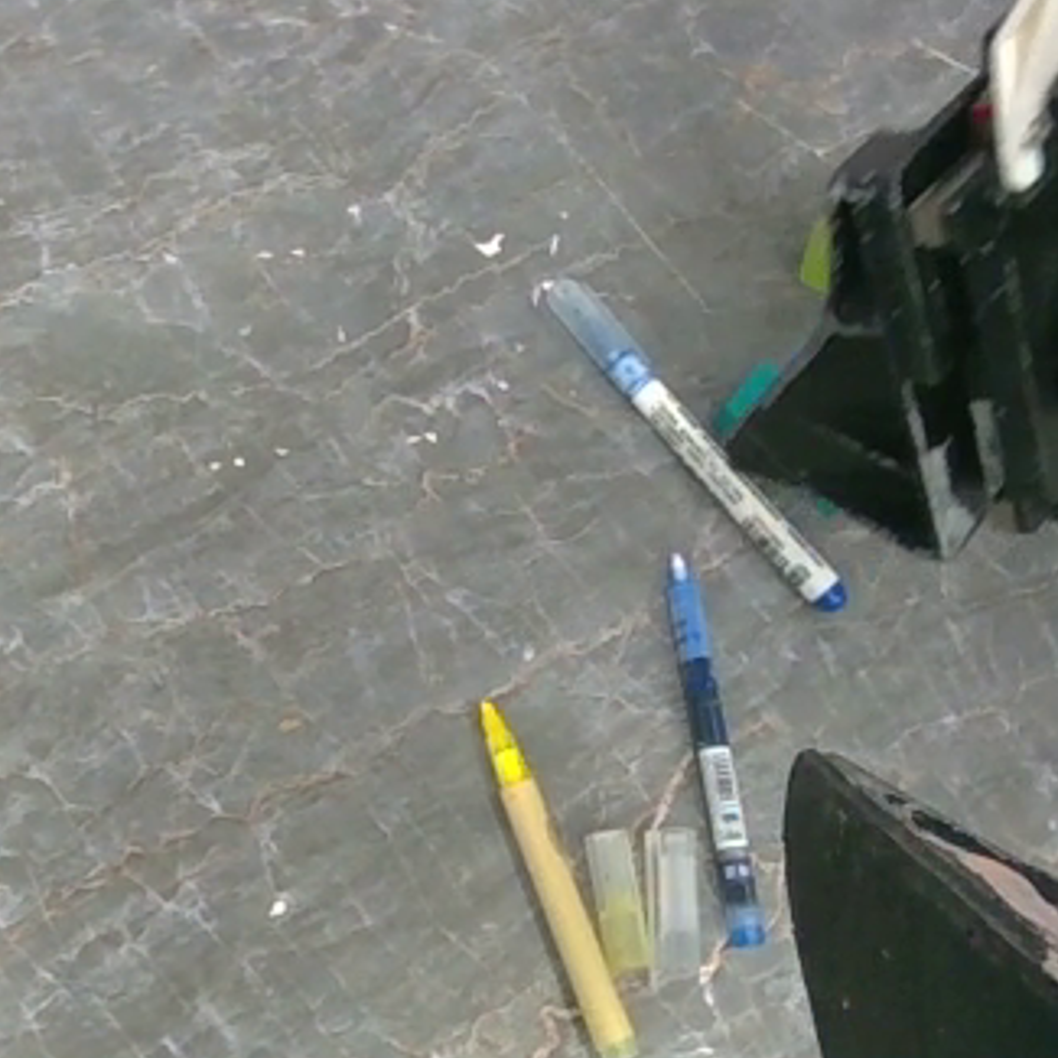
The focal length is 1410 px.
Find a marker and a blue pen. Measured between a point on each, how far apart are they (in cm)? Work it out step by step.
Marker: at (581, 310), depth: about 46.1 cm
Blue pen: at (685, 587), depth: about 43.0 cm
Gap across the image: about 9.5 cm
Depth gap = 46.1 - 43.0 = 3.1 cm
Total distance = sqrt(gap across the image^2 + depth gap^2) = sqrt(9.5^2 + 3.1^2) = 10.0 cm
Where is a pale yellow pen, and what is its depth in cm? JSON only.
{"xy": [610, 1027], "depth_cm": 37.7}
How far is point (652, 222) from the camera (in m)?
0.482
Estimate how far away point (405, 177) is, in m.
0.467
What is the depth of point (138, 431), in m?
0.417
